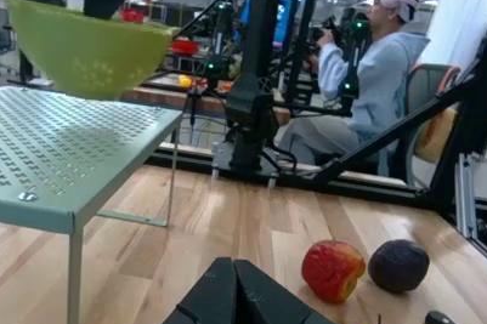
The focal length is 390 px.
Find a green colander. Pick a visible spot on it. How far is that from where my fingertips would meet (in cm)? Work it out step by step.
Where the fingertips would meet: pixel (231, 283), depth ~ 11.0 cm
Green colander: pixel (98, 55), depth ~ 31.3 cm
Ahead = object depth - fingertip depth = 31.3 - 11.0 = 20.3 cm
Right of the fingertips ~ -8.7 cm
Down from the fingertips ~ -14.7 cm
Straight-line distance = sqrt(ahead**2 + right**2 + down**2) = sqrt(20.3**2 + (-8.7)**2 + (-14.7)**2) = 26.5 cm
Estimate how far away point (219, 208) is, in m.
0.612
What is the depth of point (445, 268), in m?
0.521
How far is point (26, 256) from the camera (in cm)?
42.0
